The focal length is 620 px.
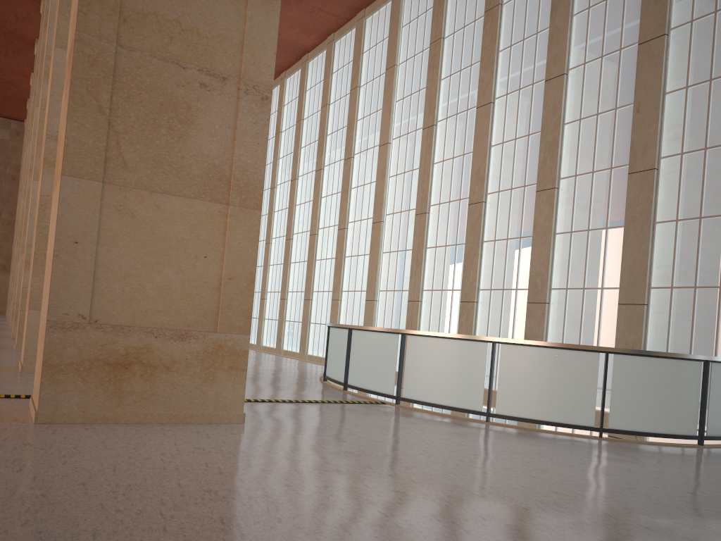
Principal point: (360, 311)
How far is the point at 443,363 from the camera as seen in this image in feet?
44.6

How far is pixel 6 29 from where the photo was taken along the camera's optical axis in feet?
120

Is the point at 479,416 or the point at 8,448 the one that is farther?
the point at 479,416

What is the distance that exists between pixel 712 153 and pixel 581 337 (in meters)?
5.70

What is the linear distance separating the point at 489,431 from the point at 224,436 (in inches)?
204

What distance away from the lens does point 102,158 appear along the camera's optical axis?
358 inches

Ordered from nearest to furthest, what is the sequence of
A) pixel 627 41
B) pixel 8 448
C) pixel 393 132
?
pixel 8 448
pixel 627 41
pixel 393 132

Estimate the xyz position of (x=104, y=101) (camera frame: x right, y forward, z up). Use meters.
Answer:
(-3.73, 9.08, 3.05)

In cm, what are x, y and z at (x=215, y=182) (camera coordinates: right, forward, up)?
(-231, 996, 205)

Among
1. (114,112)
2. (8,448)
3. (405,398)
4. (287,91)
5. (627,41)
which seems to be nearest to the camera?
(8,448)

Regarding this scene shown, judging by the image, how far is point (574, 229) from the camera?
59.9 feet

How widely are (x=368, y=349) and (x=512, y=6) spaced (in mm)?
13813

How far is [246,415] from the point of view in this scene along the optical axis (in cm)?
1110

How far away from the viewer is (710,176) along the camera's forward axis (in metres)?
14.9

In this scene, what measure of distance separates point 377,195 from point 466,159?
19.4ft

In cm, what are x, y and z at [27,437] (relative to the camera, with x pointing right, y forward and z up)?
(-418, 780, -158)

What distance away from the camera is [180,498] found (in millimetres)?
5842

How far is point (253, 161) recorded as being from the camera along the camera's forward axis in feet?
33.6

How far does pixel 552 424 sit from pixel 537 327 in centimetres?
717

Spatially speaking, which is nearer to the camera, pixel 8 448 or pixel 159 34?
pixel 8 448

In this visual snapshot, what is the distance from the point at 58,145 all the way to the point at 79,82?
1.36 m

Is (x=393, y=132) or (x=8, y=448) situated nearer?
(x=8, y=448)

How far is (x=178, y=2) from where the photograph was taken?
9.61 metres
